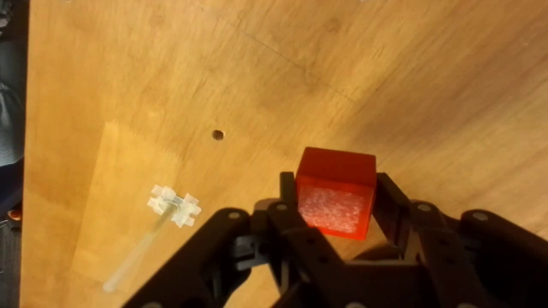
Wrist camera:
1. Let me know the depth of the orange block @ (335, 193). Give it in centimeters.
about 15 cm
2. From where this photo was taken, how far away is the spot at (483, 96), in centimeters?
about 19 cm
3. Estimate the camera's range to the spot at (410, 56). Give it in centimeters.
about 18 cm
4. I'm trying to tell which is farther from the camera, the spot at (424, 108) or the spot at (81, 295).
the spot at (81, 295)
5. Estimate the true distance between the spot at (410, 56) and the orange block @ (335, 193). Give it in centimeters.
about 10 cm
